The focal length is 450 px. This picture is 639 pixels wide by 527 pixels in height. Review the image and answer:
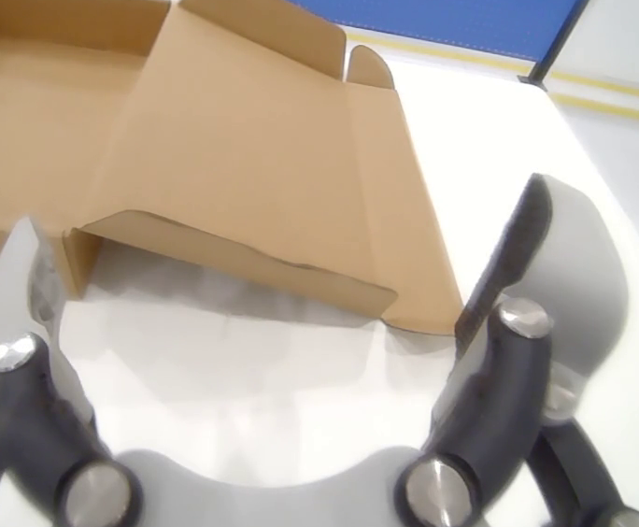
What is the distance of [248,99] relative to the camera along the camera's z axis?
38.0cm

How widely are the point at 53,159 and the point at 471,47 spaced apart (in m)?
2.537

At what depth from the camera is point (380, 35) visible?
2285 mm

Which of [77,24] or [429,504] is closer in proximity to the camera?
[429,504]

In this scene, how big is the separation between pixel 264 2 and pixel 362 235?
27.9cm

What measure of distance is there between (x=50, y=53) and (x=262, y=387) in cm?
41.7

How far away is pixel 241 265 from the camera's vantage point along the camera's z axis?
25.6 cm

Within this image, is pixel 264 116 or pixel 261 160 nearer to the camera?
pixel 261 160

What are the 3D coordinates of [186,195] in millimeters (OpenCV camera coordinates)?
(-88, -44, 287)

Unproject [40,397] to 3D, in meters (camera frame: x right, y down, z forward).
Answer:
(-0.047, 0.023, 0.074)

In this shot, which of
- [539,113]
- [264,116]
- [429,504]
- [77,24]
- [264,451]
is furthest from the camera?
[539,113]

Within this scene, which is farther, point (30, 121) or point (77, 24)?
point (77, 24)

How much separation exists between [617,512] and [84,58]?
0.537 metres

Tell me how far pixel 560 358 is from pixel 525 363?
0.041 feet

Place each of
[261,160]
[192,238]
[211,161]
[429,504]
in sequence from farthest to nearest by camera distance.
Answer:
[261,160], [211,161], [192,238], [429,504]

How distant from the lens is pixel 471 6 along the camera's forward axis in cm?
217.9

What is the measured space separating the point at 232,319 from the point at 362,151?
21.3 cm

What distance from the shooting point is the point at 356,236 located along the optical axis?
0.349 meters

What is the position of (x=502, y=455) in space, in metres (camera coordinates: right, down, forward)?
(0.027, 0.028, 0.072)

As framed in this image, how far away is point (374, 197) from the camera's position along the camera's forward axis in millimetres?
390

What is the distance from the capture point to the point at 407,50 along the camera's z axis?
2.329 m

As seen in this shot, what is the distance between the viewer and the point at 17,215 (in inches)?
12.17

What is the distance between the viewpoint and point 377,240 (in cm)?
36.0
